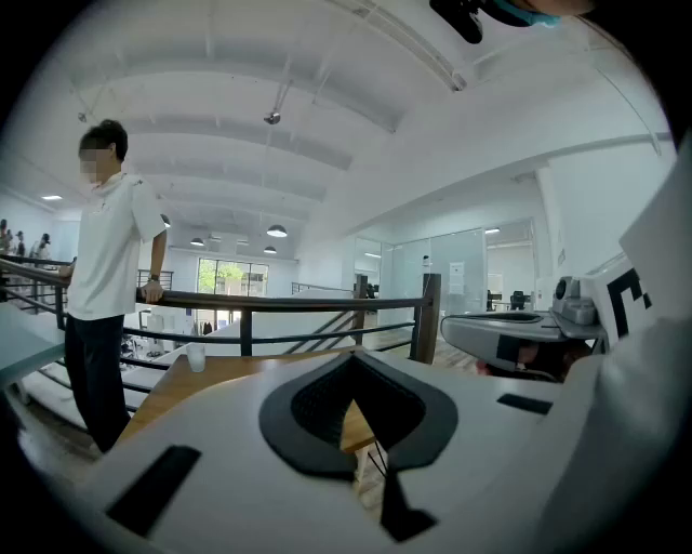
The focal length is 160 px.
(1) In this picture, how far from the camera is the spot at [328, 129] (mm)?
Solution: 2468 mm
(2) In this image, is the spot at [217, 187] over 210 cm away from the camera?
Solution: yes
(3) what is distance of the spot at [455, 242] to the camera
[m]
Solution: 3.460 m
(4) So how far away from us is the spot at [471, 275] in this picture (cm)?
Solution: 312.3 cm
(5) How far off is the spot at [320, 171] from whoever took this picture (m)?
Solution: 3.703 m
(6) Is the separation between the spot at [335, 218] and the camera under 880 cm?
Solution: yes
